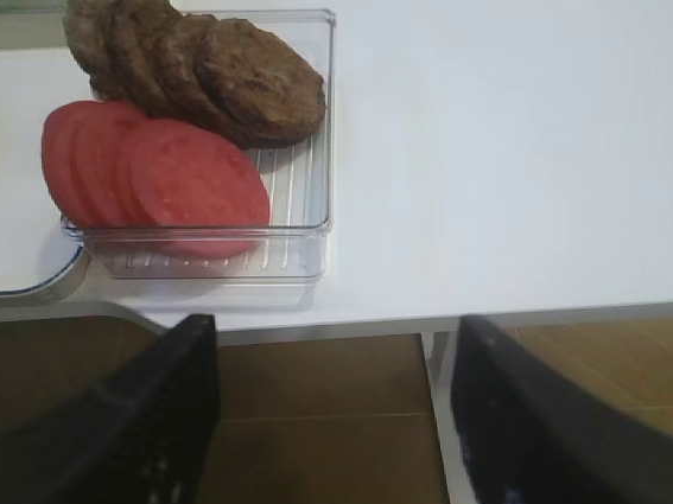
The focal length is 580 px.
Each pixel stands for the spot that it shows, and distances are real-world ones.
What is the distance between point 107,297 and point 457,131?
24.3cm

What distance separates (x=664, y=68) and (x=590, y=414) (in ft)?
1.41

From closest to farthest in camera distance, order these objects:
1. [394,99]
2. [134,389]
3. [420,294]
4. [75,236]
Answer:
[134,389] < [75,236] < [420,294] < [394,99]

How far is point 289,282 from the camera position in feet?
1.06

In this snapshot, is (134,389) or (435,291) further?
(435,291)

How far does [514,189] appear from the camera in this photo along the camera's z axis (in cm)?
35.9

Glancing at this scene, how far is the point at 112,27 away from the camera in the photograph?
12.83 inches

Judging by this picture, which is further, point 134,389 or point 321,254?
point 321,254

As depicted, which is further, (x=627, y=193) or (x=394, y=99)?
(x=394, y=99)

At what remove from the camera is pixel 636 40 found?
44.3 centimetres

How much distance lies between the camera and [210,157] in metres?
0.33

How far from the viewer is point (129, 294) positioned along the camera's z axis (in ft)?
1.05

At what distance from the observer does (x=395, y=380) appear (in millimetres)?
1155

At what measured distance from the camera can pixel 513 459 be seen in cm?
9.1

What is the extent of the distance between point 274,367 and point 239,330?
901 mm

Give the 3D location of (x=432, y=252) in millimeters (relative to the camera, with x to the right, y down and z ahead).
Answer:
(55, 0, 333)

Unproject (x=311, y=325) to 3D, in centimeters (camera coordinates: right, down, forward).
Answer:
(-1.3, 3.9, 30.7)

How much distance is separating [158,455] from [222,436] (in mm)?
1078

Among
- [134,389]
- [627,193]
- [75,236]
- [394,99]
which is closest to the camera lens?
[134,389]

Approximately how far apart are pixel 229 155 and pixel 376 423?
0.87 m

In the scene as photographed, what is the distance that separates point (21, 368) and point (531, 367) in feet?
4.22

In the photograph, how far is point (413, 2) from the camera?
47.9cm

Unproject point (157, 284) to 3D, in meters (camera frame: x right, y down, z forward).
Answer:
(-0.099, 0.018, 0.322)
